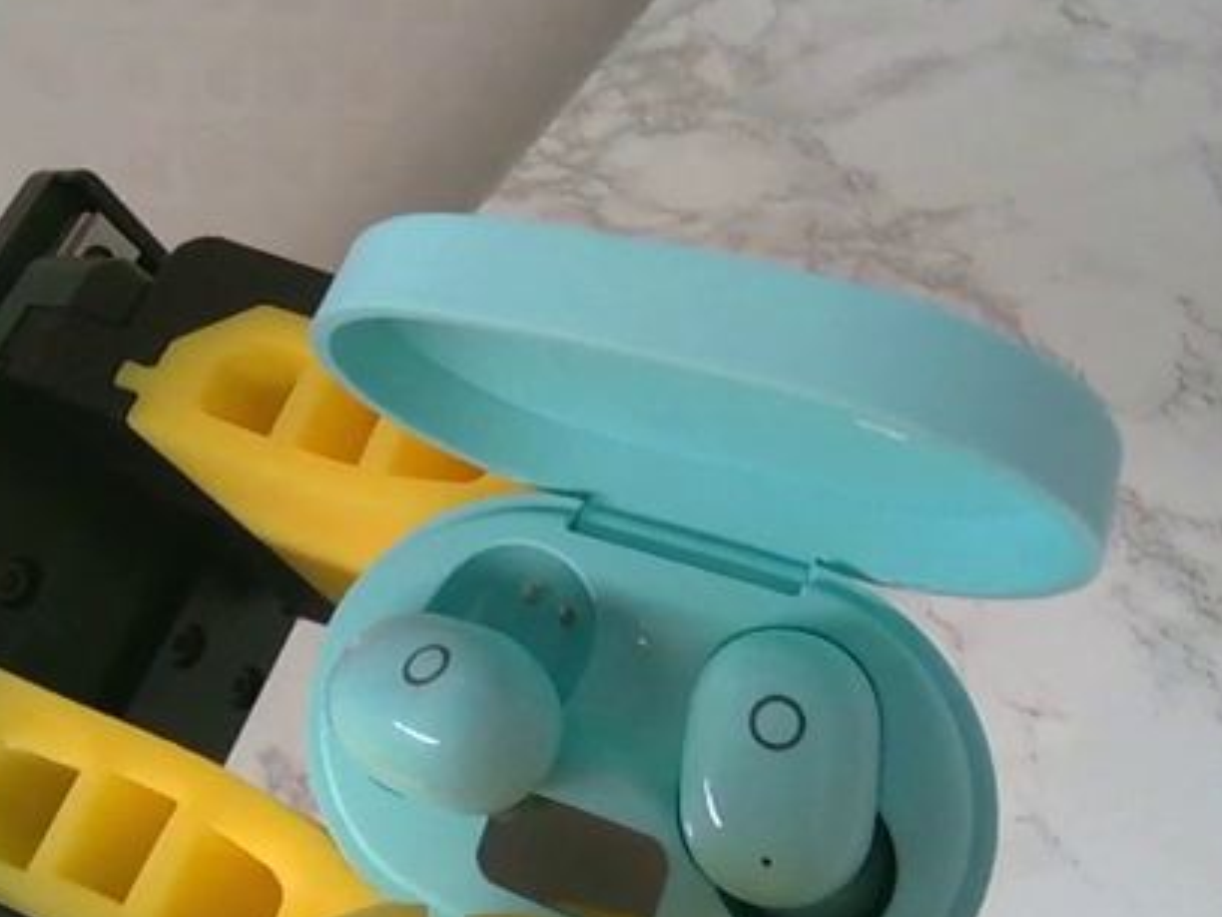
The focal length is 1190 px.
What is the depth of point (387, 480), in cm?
12.4
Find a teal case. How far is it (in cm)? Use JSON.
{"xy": [750, 442], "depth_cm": 9.8}
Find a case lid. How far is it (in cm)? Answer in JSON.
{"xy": [923, 409], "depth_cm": 6.8}
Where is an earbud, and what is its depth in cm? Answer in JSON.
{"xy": [783, 717], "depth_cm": 8.9}
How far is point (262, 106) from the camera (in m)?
0.705
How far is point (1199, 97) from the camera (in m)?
0.504
